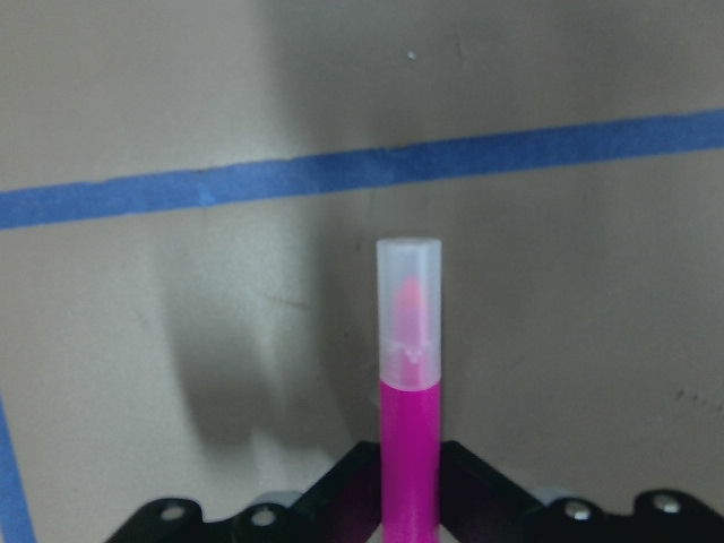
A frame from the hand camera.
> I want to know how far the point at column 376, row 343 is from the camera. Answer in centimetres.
14.8cm
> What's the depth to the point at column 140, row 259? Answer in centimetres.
14.3cm
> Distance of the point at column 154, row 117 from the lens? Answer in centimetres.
13.7cm
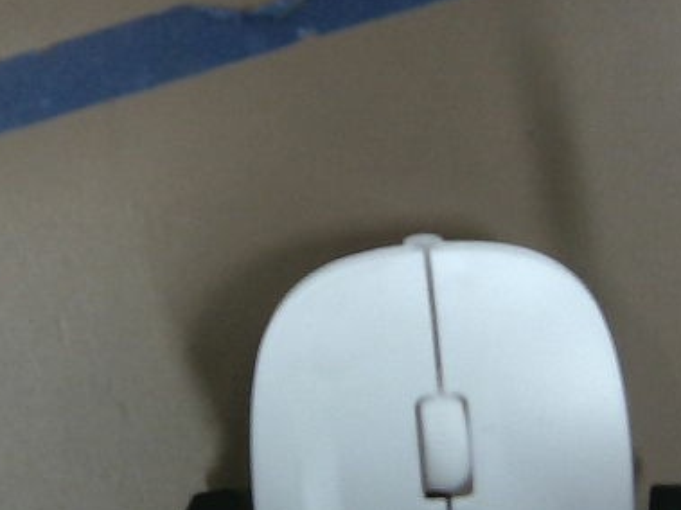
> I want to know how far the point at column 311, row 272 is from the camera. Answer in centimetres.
13.8cm
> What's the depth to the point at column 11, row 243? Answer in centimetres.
13.6cm
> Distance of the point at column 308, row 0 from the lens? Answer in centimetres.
12.3cm
